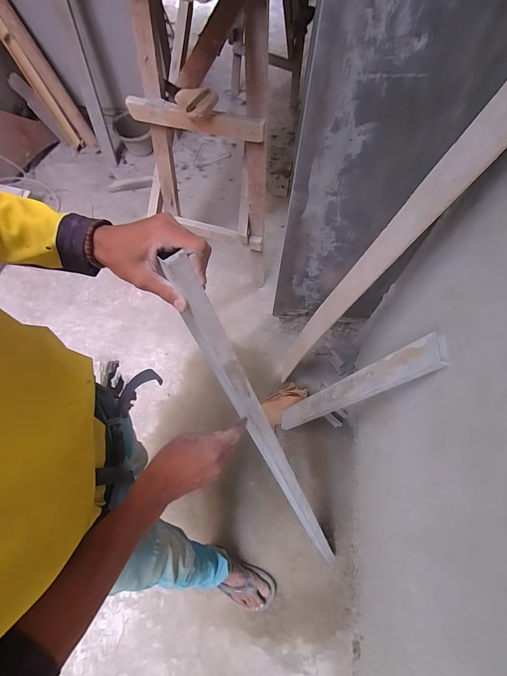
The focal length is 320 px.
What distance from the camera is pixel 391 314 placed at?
1056 millimetres

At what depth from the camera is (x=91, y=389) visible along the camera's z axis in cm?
43.3

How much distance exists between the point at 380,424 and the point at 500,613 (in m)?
0.563

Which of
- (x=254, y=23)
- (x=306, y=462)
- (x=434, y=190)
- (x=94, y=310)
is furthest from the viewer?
(x=94, y=310)

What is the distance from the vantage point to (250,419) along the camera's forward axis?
541mm

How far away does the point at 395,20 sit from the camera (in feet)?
1.607

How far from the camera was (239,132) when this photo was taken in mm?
941

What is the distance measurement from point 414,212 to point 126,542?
0.769 m

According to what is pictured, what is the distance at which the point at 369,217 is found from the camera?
2.642ft

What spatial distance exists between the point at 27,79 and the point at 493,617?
2.748m

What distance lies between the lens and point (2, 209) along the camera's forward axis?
0.335 m

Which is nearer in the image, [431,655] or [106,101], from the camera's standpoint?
[431,655]

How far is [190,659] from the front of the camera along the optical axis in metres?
0.987

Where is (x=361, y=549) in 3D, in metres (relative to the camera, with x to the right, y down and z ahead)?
(0.335, 0.659, 0.995)

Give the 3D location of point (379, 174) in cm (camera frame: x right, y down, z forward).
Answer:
(28.0, -36.2, 71.0)

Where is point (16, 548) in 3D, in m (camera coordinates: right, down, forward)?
(-0.198, 0.176, 0.268)

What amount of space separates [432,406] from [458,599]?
0.341m

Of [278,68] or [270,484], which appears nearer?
[270,484]

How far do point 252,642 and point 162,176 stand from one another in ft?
5.354

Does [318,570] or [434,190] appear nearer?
[434,190]

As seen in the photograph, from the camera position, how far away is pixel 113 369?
141.6cm

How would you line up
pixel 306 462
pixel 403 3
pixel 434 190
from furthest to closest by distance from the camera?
pixel 306 462 > pixel 434 190 > pixel 403 3

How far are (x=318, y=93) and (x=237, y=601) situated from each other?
1374 mm
